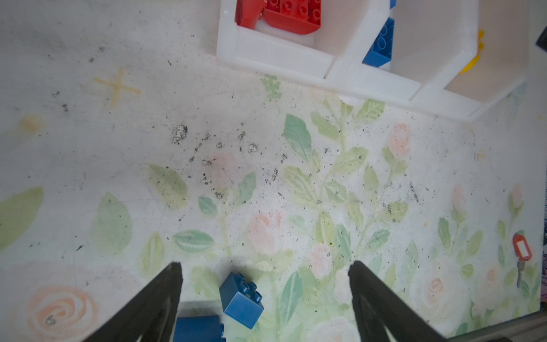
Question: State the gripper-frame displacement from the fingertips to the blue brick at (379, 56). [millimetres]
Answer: To get to the blue brick at (379, 56): 135 millimeters right, 93 millimeters up and 191 millimeters forward.

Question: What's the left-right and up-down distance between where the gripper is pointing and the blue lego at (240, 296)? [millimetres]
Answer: 21 millimeters left and 80 millimeters down to line up with the blue lego at (240, 296).

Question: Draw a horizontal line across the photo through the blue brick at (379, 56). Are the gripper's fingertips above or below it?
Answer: The gripper's fingertips appear below the blue brick at (379, 56) in the photo.

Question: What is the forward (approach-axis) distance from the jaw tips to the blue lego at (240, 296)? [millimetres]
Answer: Close to 39 millimeters.

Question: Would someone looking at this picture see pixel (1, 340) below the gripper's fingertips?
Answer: Yes.

